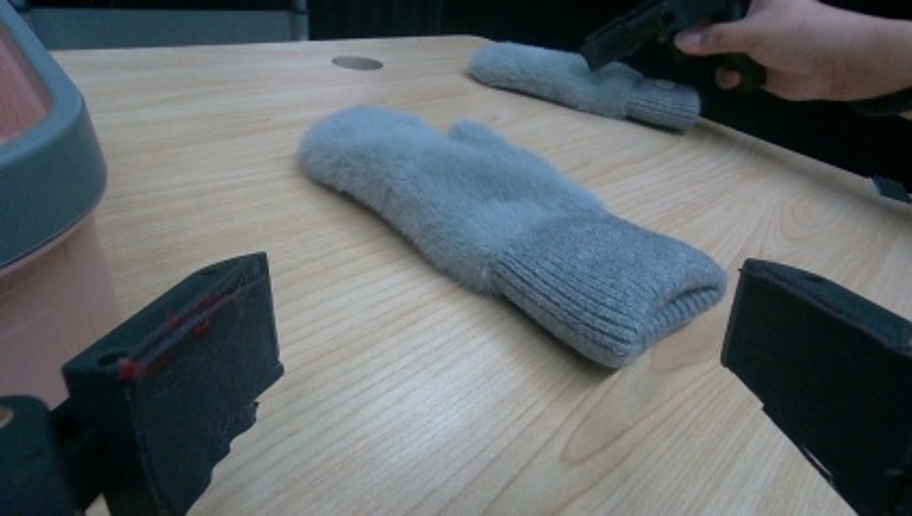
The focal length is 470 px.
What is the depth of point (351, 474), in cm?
13.0
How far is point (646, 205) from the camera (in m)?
0.296
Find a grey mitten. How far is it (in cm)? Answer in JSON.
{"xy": [504, 224], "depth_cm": 20.6}
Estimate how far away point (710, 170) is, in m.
0.361
